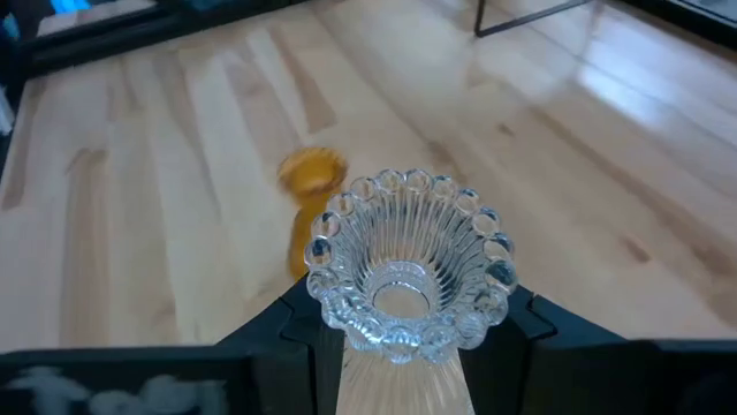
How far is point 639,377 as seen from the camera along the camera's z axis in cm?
4.1

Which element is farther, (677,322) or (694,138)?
(694,138)

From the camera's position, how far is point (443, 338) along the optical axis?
70 millimetres

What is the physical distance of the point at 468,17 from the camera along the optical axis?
479 mm

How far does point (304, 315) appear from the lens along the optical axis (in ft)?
0.224

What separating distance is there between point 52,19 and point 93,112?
0.854 feet

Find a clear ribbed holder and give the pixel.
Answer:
[405,271]

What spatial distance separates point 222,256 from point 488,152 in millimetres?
235

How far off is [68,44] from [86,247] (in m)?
0.346

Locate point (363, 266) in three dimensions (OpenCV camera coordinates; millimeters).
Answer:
(-1, 15, 93)

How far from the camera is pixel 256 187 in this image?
1.060 feet

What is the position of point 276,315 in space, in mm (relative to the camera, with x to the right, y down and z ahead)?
(-16, 19, 68)

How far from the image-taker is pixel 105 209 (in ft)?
1.054

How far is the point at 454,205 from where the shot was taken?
0.272 ft

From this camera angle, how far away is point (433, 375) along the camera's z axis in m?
0.218

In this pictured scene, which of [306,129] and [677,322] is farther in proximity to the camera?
[306,129]

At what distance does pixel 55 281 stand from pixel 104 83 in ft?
0.916
